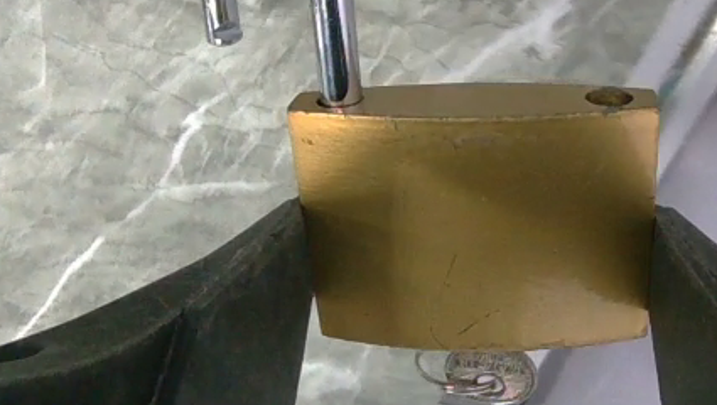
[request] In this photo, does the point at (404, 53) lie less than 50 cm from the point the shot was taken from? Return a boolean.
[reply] True
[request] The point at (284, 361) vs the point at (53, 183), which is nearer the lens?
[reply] The point at (284, 361)
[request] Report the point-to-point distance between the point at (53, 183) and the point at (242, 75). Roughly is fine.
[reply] 6 cm
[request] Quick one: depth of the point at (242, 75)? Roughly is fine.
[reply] 20 cm
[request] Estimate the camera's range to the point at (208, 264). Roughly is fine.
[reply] 11 cm
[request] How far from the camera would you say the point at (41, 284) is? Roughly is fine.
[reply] 23 cm
